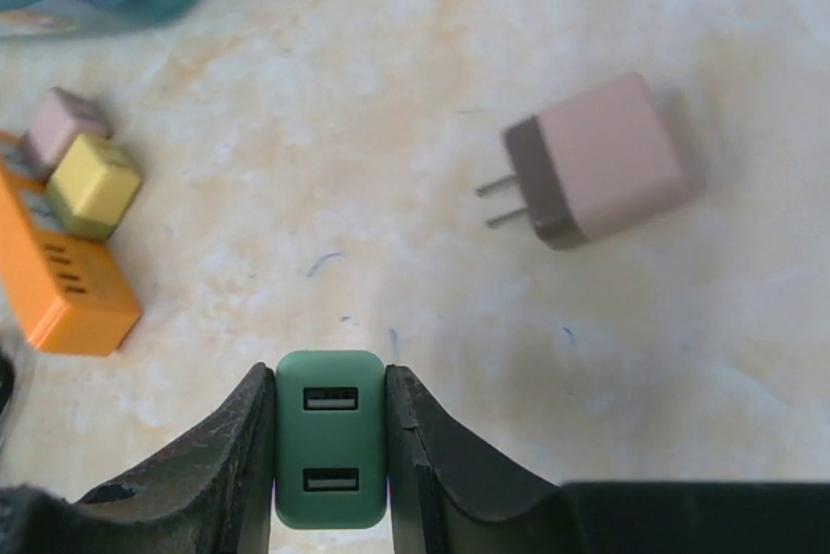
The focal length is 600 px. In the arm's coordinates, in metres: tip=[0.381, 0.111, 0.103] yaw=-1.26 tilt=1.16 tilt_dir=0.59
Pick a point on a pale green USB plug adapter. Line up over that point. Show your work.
Pale green USB plug adapter: pixel (332, 446)
Going straight down, the gripper lands at: (339, 373)
Offset right in the image ≈ 0.006 m
Offset up in the image ≈ -0.017 m
Image right, in the arm's axes = (cos(yaw), sin(yaw)) = (cos(-1.26), sin(-1.26)) = (0.306, -0.952)
Image up, in the arm's axes = (-sin(yaw), cos(yaw)) = (0.952, 0.306)
Move = offset right * image right + offset up * image up = 0.006 * (0.306, -0.952) + (-0.017) * (0.952, 0.306) = (-0.014, -0.011) m
New position = tip + move = (0.381, 0.111) + (-0.014, -0.011) = (0.367, 0.100) m
Length of the move = sqrt((-0.014)^2 + (-0.011)^2) = 0.018 m
Lined up before moving (within 0.02 m)? 0.018 < 0.02, so yes
